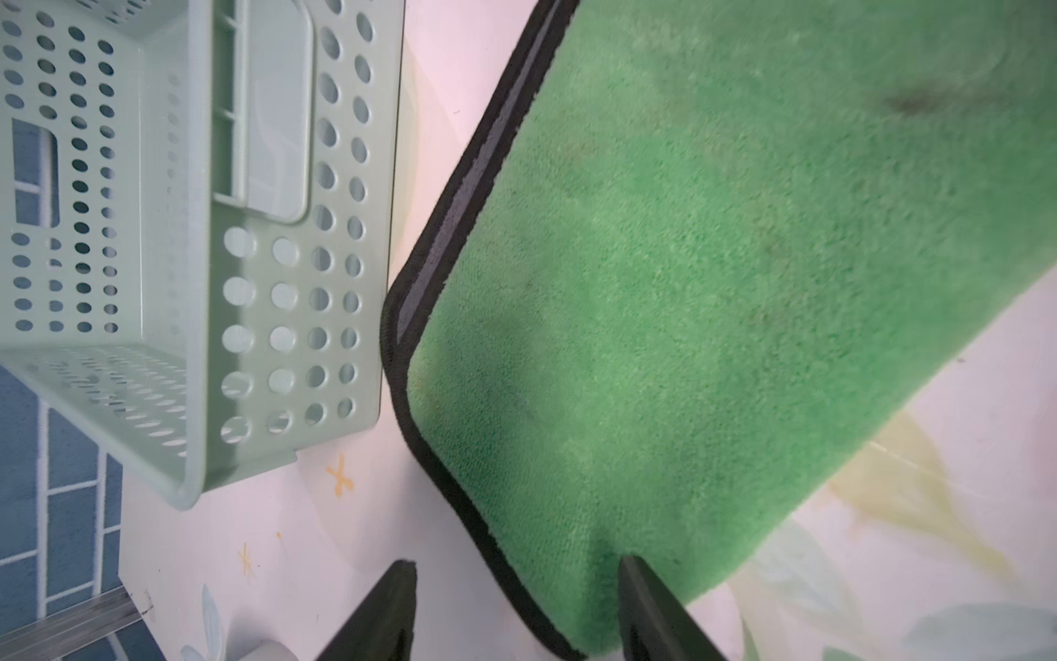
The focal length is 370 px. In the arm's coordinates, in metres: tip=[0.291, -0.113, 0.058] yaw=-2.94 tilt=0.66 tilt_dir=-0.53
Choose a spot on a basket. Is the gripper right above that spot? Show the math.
Basket: at (200, 127)
Spot straight below the gripper: (583, 486)
Offset right in the picture ≈ -0.082 m
Offset up in the picture ≈ 0.107 m
Picture right, in the arm's axes = (cos(yaw), sin(yaw)) = (cos(-2.94), sin(-2.94)) = (-0.980, -0.200)
Picture up, in the arm's axes = (-sin(yaw), cos(yaw)) = (0.200, -0.980)
Move = offset right × picture right + offset up × picture up = -0.082 × (-0.980, -0.200) + 0.107 × (0.200, -0.980) = (0.102, -0.088) m
New position = tip + move = (0.291, -0.113) + (0.102, -0.088) = (0.393, -0.201) m
Length of the move = √(0.102² + (-0.088)²) = 0.135 m
Lined up (within 0.02 m)? 0.135 ≥ 0.02, so no
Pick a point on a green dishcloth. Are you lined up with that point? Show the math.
Green dishcloth: at (768, 214)
Spot straight below the gripper: (583, 486)
Offset right in the picture ≈ 0.055 m
Offset up in the picture ≈ 0.085 m
Picture right, in the arm's axes = (cos(yaw), sin(yaw)) = (cos(-2.94), sin(-2.94)) = (-0.980, -0.200)
Picture up, in the arm's axes = (-sin(yaw), cos(yaw)) = (0.200, -0.980)
Move = offset right × picture right + offset up × picture up = 0.055 × (-0.980, -0.200) + 0.085 × (0.200, -0.980) = (-0.037, -0.094) m
New position = tip + move = (0.291, -0.113) + (-0.037, -0.094) = (0.254, -0.207) m
Length of the move = √((-0.037)² + (-0.094)²) = 0.101 m
Lined up (within 0.02 m)? 0.101 ≥ 0.02, so no
